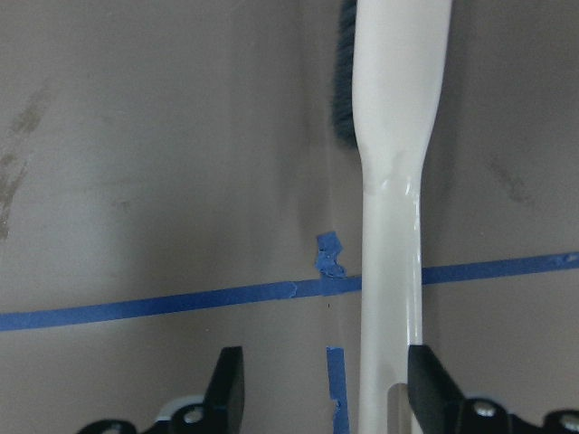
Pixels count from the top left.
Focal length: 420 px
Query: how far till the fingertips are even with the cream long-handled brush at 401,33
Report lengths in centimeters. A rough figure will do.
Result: 3 cm
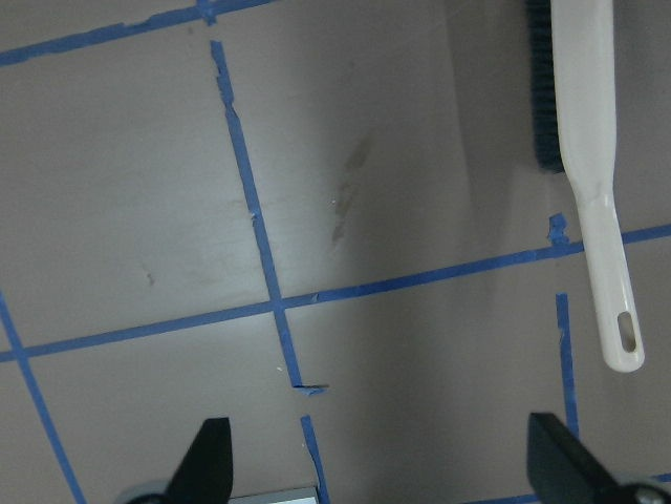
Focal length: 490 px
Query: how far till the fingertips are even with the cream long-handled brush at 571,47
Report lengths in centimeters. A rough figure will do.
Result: 17 cm
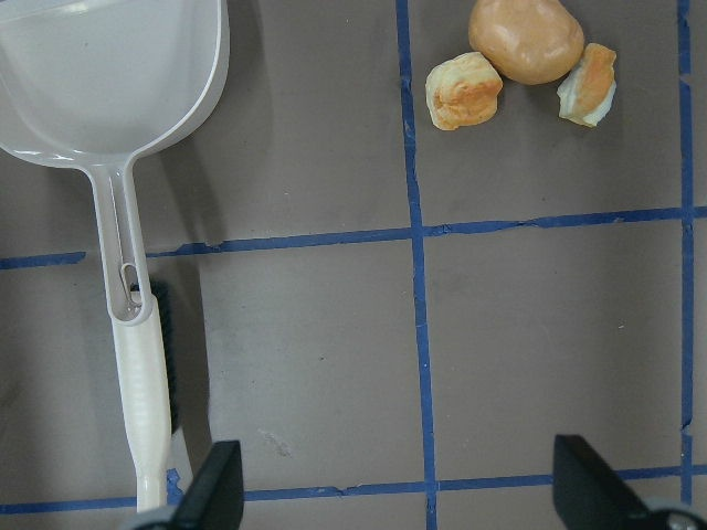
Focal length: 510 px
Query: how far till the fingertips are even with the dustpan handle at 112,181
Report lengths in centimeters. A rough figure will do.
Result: 25 cm
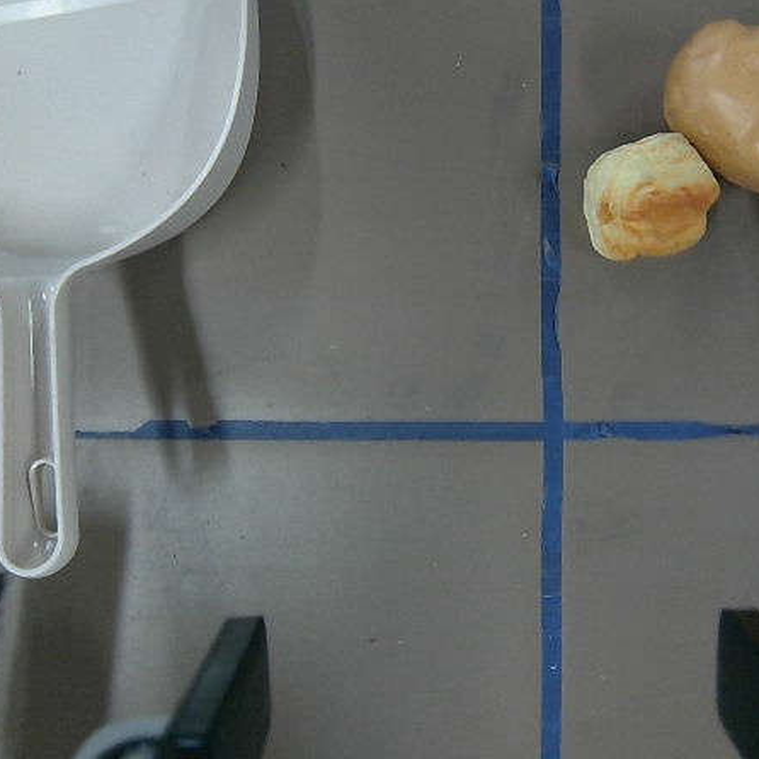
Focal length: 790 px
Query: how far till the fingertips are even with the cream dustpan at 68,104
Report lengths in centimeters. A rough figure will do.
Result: 27 cm
